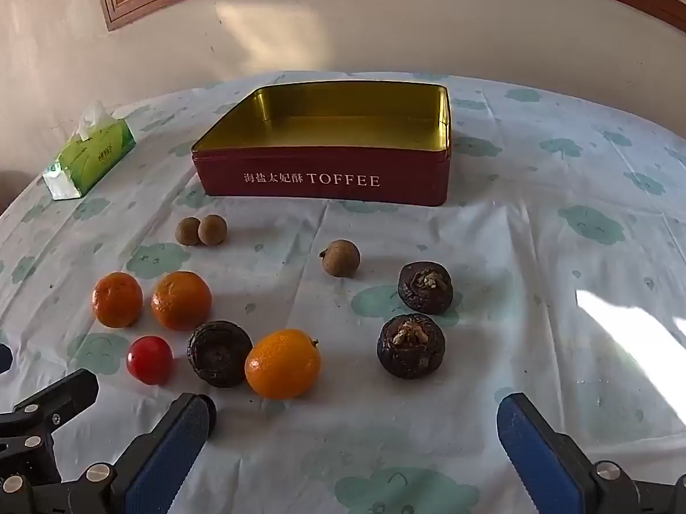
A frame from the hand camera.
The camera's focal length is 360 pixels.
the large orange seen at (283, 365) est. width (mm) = 40
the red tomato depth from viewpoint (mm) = 184
